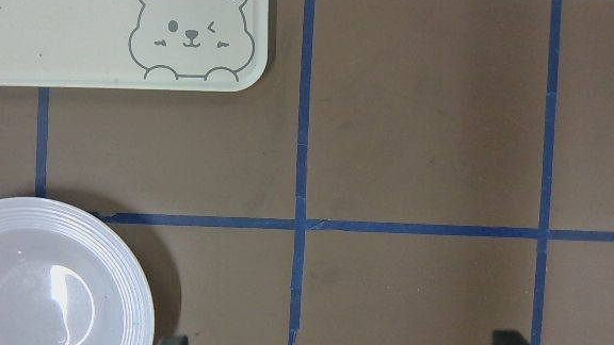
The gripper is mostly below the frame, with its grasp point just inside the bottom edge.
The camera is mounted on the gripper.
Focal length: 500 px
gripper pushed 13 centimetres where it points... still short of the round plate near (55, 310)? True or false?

True.

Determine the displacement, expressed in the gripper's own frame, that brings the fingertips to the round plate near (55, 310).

Left by 24.4 centimetres, down by 11.2 centimetres and forward by 29.6 centimetres.

